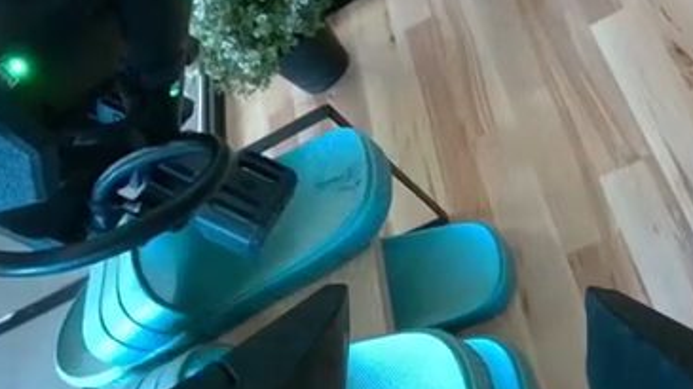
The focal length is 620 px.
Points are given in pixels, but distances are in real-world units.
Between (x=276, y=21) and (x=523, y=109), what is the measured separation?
0.23 m

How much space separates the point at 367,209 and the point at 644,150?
238 millimetres

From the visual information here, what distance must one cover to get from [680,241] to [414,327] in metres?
0.20

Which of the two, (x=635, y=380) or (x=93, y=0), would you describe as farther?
(x=93, y=0)

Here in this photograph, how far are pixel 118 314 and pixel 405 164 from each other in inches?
11.70

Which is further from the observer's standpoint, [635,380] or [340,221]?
[340,221]

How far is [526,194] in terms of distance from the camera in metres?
0.48

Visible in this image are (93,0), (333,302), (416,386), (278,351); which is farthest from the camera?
(416,386)

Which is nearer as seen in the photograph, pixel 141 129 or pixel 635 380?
pixel 635 380

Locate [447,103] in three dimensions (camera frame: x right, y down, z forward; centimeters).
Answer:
(9.5, -8.5, 56.8)

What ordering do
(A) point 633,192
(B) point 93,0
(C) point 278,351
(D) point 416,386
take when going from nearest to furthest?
(C) point 278,351
(B) point 93,0
(D) point 416,386
(A) point 633,192

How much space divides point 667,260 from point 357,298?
0.714 ft

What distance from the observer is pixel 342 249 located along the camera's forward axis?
33.9cm

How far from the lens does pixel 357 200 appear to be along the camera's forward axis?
13.33 inches

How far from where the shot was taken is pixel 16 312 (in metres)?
2.42

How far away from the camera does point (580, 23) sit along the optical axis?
1.711 feet

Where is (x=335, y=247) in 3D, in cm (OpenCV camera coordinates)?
(-0.5, 2.9, 33.6)

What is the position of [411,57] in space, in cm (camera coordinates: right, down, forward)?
(6.7, -13.8, 62.1)

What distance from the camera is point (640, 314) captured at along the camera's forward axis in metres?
0.09

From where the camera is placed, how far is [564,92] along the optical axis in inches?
19.69

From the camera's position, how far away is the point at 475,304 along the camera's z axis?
44.2cm

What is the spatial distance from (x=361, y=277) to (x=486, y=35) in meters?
0.32

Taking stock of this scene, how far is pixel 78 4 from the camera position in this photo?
217 millimetres
